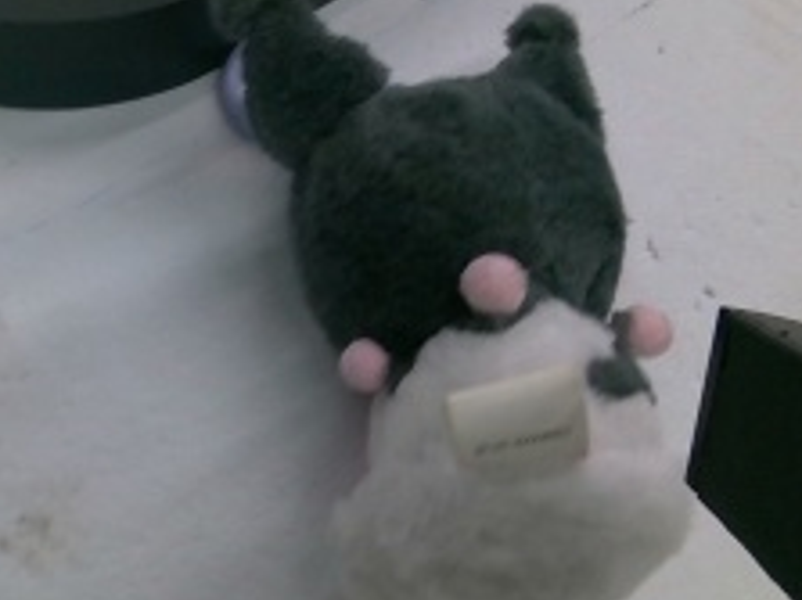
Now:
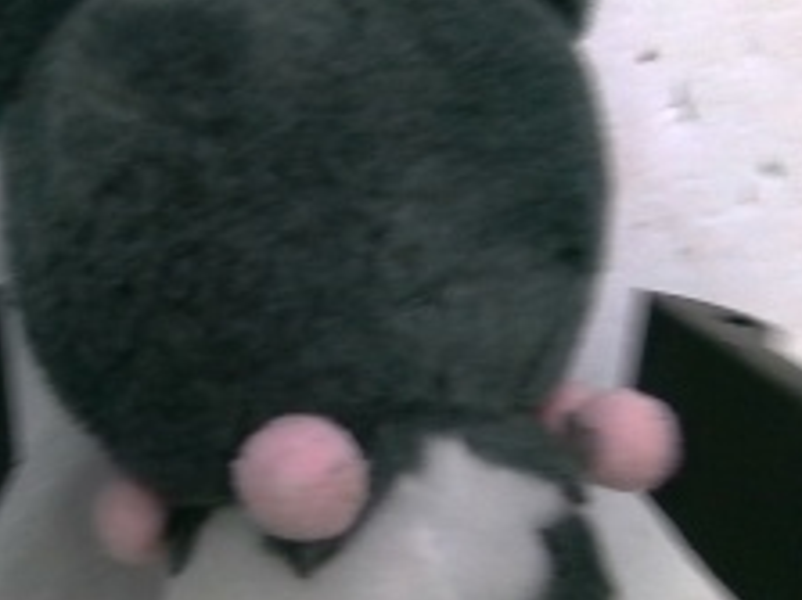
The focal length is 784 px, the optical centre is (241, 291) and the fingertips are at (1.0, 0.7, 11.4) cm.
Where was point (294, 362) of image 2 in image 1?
[492, 231]
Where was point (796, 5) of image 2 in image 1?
[710, 207]
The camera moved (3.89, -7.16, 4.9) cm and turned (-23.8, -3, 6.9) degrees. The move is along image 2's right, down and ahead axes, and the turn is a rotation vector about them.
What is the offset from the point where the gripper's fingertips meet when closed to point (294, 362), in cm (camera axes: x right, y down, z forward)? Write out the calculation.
In image 1: (492, 231)
Lens distortion: small
Corrected for the turn = (492, 231) rotated by (23.8, 3, -6.9) degrees = (546, -173)
Shift in y = -173 - 362 = -535 px
Pixels from centre = -173 - 291 = -464 px
Depth = (focal length * move down - pixels from centre * move ahead) / shift = (784 * (-7.16) - (-464) * 4.9) / (-535) = (-5613.44 - (-2273.6)) / (-535) = -3339.84 / (-535) = 6.2 cm
Right of the camera = (x - centre x) * depth / focal length = (294 - 241) * 6.2 / 784 = 0.4 cm
Down from the camera = (y - centre y) * depth / focal length = (362 - 291) * 6.2 / 784 = 0.6 cm
Offset = (right, down, depth) - fingertips = (0.4, 0.6, 6.2) - (1.0, 0.7, 11.4) = (-0.6, -0.1, -5.2) cm
Would closing now pinch that exact spot? maybe
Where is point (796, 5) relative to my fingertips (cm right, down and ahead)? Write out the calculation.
In image 1: (710, 207)
Lens distortion: small
Corrected for the turn = (710, 207) rotated by (23.8, 3, -6.9) degrees = (816, -246)
Shift in y = -246 - 5 = -251 px
Pixels from centre = -246 - 291 = -537 px
Depth = (focal length * move down - pixels from centre * move ahead) / shift = (784 * (-7.16) - (-537) * 4.9) / (-251) = (-5613.44 - (-2631.3)) / (-251) = -2982.14 / (-251) = 11.9 cm
Right of the camera = (x - centre x) * depth / focal length = (796 - 241) * 11.9 / 784 = 8.4 cm
Down from the camera = (y - centre y) * depth / focal length = (5 - 291) * 11.9 / 784 = -4.3 cm
Offset = (right, down, depth) - fingertips = (8.4, -4.3, 11.9) - (1.0, 0.7, 11.4) = (7.4, -5.0, 0.5) cm
Would closing now pinch that exact spot? no
